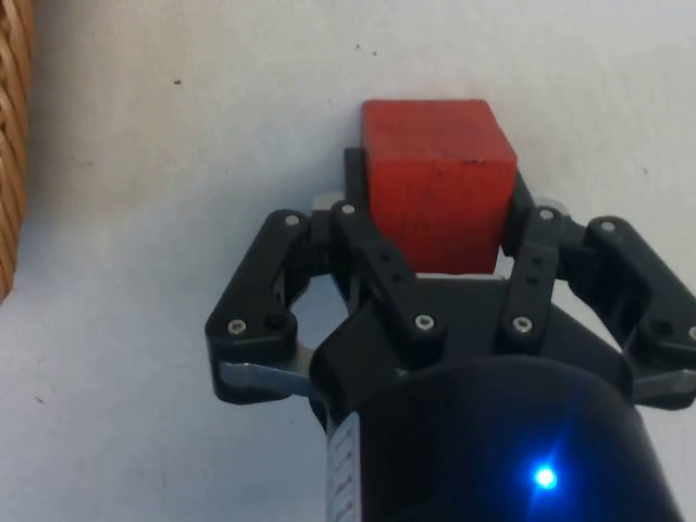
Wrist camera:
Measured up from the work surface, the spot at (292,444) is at 0.0cm.
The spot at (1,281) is 6.0cm above the work surface.
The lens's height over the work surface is 23.8cm.
